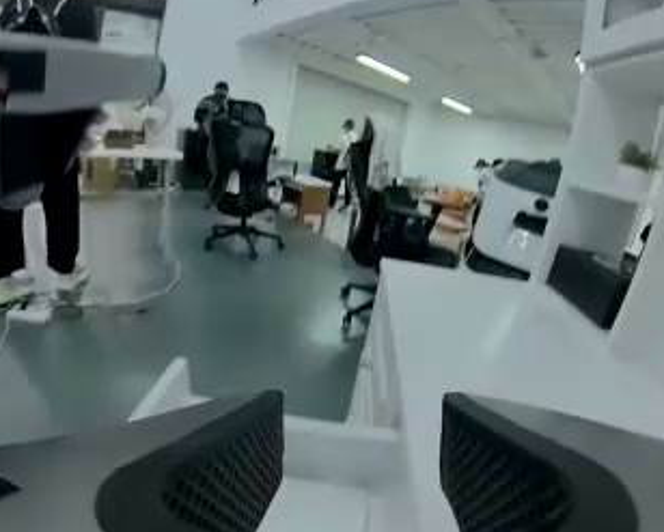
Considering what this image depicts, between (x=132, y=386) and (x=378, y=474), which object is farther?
(x=132, y=386)

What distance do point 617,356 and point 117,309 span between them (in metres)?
2.17

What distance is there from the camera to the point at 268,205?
8.204 feet

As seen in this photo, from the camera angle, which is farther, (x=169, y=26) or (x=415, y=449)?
(x=169, y=26)

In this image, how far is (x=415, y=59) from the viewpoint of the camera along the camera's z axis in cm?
446.6

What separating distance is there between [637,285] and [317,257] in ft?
8.85

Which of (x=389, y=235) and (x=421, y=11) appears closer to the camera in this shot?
(x=389, y=235)

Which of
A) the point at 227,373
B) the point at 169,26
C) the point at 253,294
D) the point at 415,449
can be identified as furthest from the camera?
the point at 169,26

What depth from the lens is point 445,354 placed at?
407 mm

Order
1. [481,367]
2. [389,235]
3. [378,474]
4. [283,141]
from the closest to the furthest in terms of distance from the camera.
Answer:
1. [378,474]
2. [481,367]
3. [389,235]
4. [283,141]

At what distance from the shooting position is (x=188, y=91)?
4441mm

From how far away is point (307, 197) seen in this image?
381.8 centimetres

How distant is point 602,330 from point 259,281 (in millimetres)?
2170

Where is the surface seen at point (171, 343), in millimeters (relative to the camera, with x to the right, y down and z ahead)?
(-818, 403, 1591)

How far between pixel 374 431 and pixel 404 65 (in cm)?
547.8

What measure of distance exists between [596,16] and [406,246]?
141.6 centimetres

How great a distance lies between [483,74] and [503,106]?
0.58 metres

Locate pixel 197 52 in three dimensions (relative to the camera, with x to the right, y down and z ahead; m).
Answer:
(-2.155, -3.221, 4.248)

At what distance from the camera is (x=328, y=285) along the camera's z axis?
98.90 inches

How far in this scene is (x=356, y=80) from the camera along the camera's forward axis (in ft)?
16.64

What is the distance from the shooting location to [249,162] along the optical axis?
7.421ft

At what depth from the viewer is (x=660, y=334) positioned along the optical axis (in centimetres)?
39.2

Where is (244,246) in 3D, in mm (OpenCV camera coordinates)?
(-809, -171, 2980)
